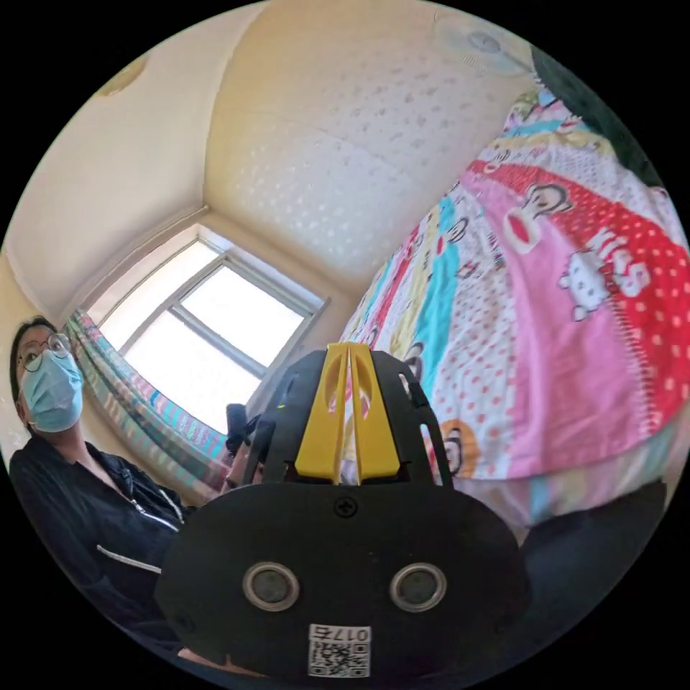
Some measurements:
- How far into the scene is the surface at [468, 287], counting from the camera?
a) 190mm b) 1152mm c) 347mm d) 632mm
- c
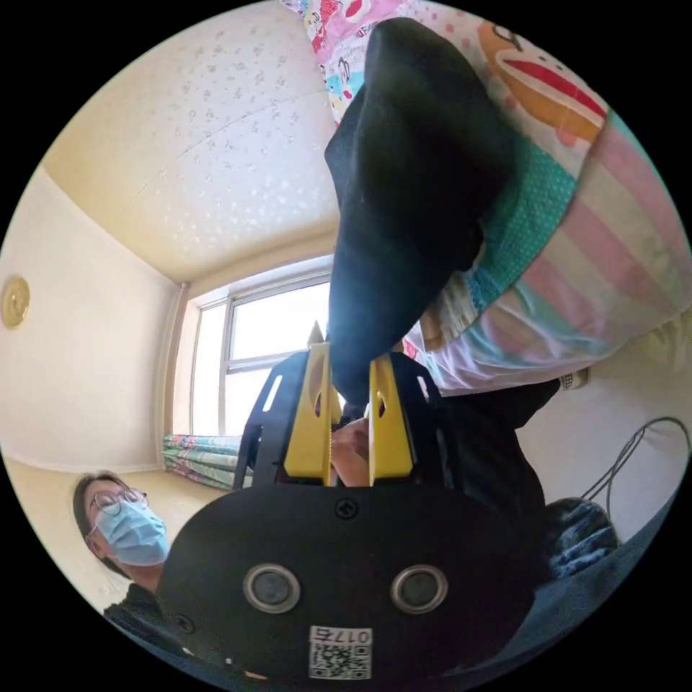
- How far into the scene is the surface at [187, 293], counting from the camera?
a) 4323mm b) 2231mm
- b
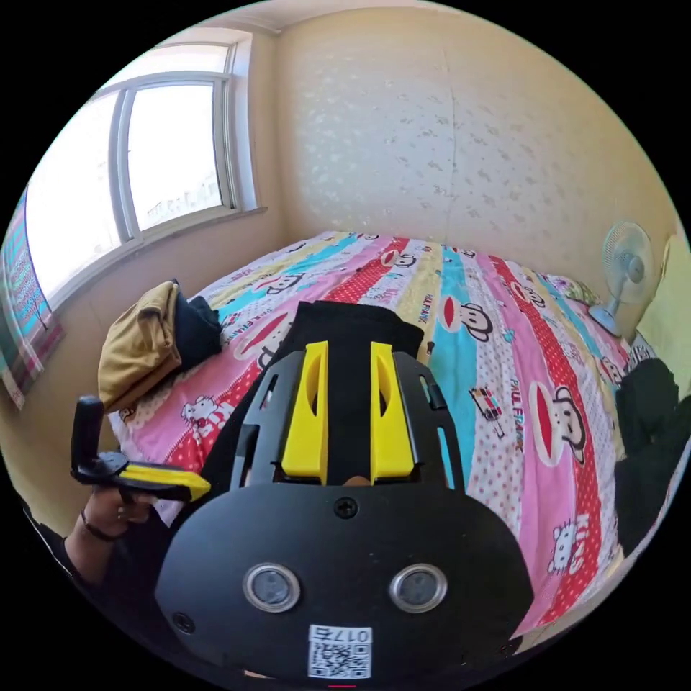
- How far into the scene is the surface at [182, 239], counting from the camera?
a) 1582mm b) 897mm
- b
